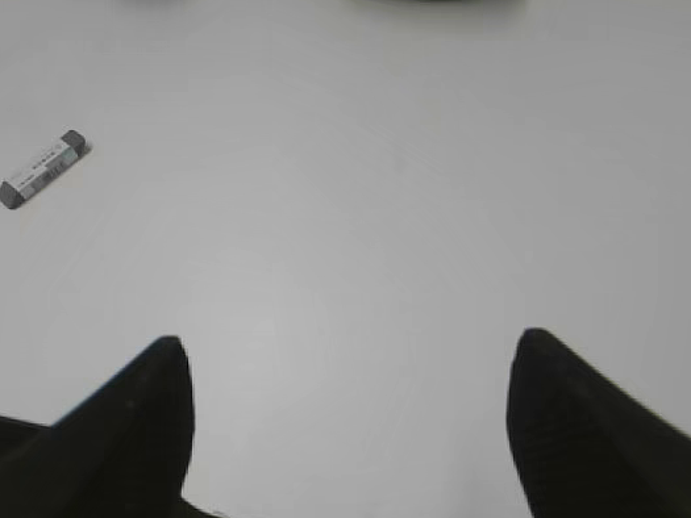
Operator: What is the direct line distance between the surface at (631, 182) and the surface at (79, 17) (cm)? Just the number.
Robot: 42.1
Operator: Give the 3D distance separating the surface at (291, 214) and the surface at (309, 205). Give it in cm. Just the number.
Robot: 1.3
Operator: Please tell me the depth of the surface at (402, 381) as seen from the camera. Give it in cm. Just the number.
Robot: 35.1
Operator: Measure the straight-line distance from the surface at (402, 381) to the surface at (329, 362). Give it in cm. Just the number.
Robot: 4.1
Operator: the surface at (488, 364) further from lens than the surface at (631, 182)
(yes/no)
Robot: no
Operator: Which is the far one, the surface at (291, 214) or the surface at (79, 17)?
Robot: surface at (79, 17)
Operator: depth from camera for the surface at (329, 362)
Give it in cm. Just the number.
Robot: 35.8
